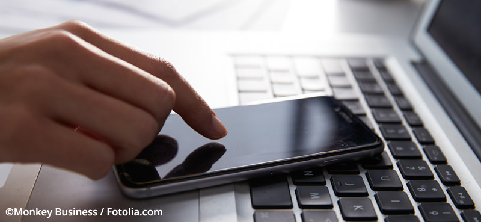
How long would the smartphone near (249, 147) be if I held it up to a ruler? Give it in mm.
around 130 mm
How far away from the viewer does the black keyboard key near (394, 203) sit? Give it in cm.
20.3 cm from the camera.
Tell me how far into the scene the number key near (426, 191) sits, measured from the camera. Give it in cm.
About 20.9 cm from the camera.
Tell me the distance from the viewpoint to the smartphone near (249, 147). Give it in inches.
Looks like 8.8 in.
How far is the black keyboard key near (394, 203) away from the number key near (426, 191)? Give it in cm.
Just about 2.0 cm.
